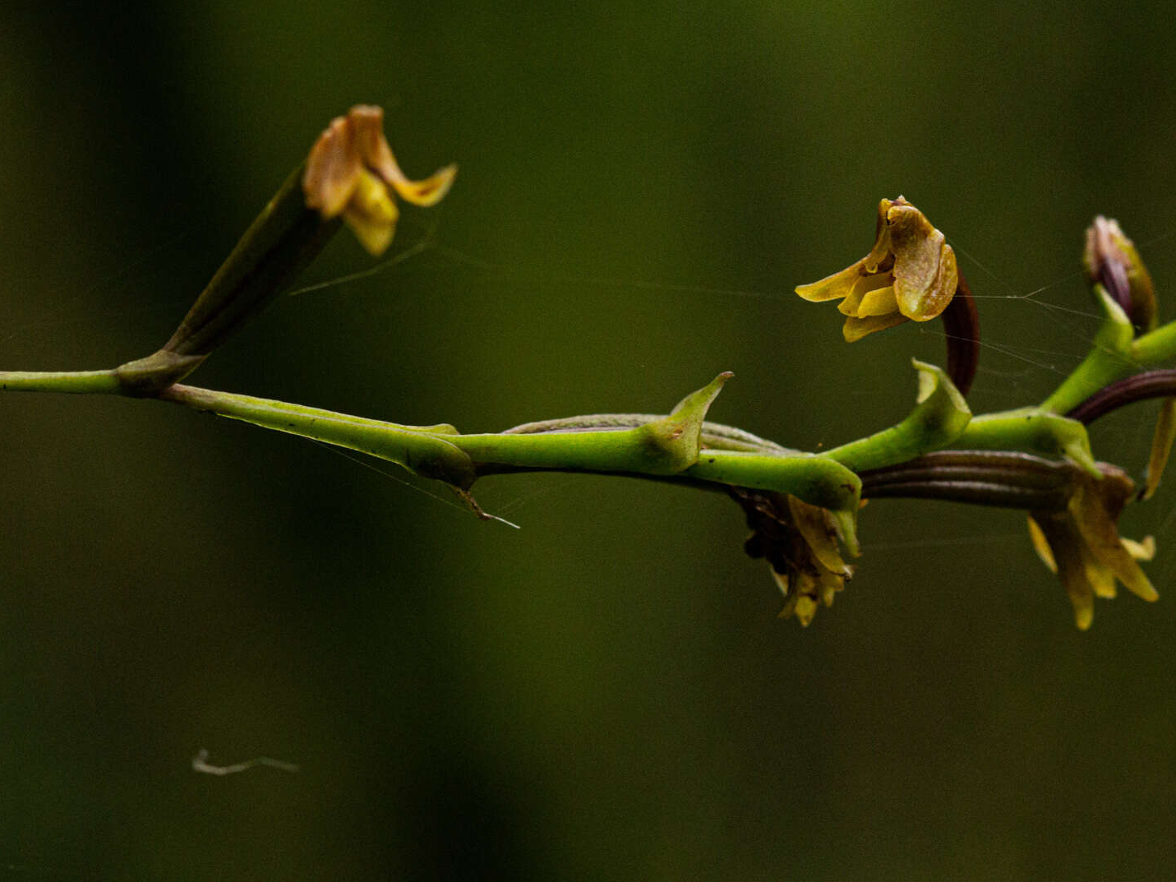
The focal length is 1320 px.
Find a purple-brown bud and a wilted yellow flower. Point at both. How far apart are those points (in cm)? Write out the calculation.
Purple-brown bud: at (1120, 271), depth: about 10.5 cm
Wilted yellow flower: at (1092, 542), depth: about 10.0 cm
Gap across the image: about 2.1 cm
Depth gap = 10.5 - 10.0 = 0.5 cm
Distance = sqrt(gap across the image^2 + depth gap^2) = sqrt(2.1^2 + 0.5^2) = 2.2 cm
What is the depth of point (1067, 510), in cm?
10.0
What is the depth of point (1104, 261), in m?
0.106
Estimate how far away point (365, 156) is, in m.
0.077
